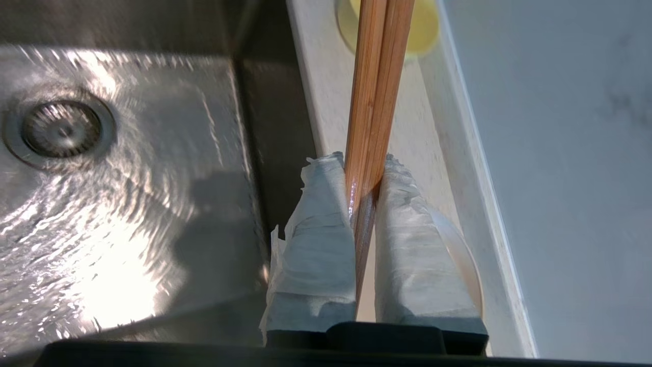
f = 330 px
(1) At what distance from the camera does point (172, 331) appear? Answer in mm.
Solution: 440 mm.
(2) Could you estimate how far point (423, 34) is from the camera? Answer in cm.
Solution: 39.6 cm.
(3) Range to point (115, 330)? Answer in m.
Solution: 0.412 m.
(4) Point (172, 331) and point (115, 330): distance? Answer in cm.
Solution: 6.7 cm.
